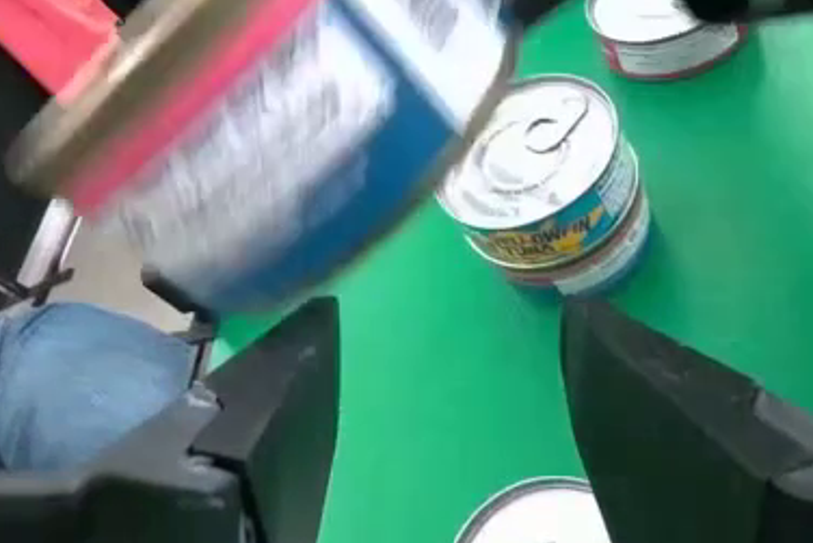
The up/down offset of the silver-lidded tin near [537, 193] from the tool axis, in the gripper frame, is 41 millimetres down.
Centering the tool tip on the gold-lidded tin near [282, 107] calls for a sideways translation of 26 millimetres to the left.
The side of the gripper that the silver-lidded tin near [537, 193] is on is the right.
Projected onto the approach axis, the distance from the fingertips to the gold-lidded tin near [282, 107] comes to 11 millimetres.
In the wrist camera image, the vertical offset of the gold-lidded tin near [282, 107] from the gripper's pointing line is 32 millimetres up.
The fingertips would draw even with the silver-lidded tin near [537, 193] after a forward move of 178 millimetres.
